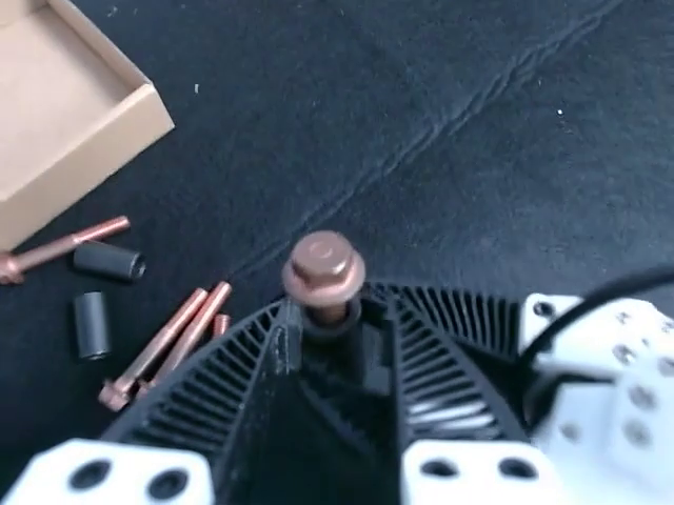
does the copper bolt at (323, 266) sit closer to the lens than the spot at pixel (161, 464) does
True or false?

False

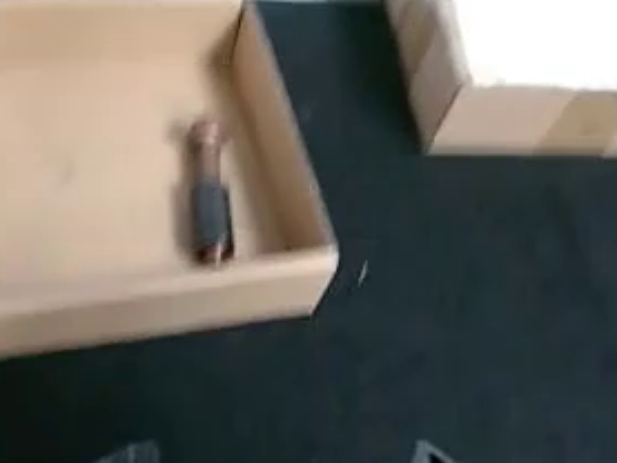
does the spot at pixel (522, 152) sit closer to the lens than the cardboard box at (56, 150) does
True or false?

False

